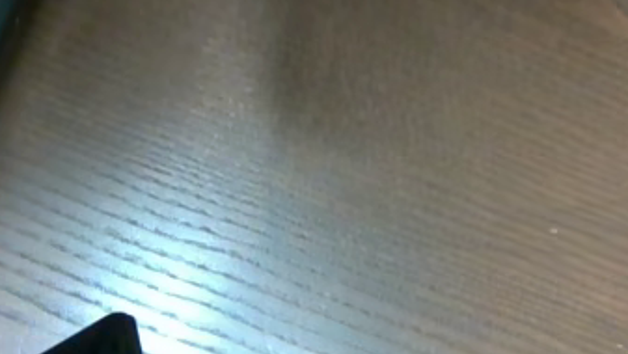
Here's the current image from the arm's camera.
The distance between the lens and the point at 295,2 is 22.2 cm.
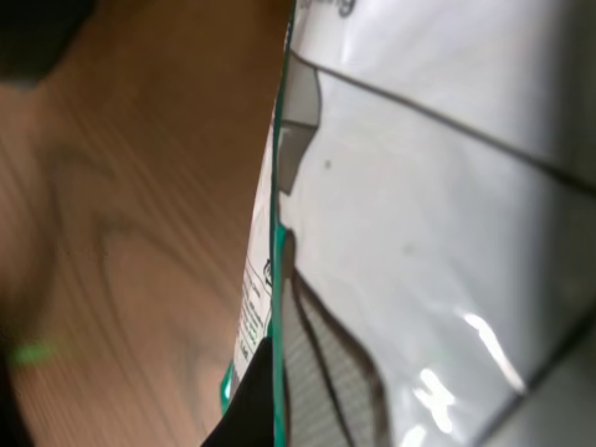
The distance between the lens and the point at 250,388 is 6.9 cm.
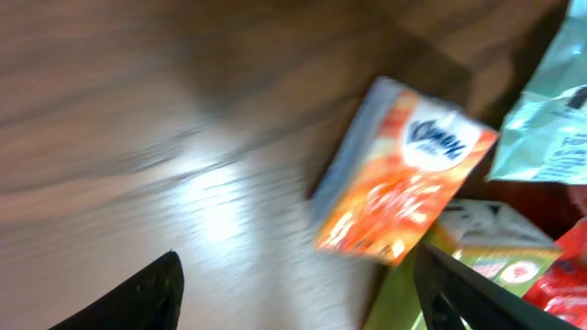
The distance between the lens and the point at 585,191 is 14.9 cm.
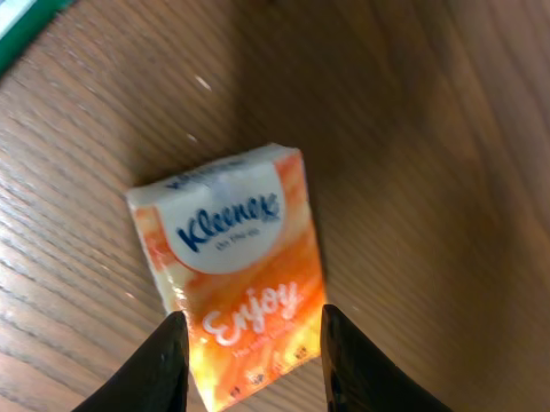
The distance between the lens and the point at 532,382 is 25.9 cm.
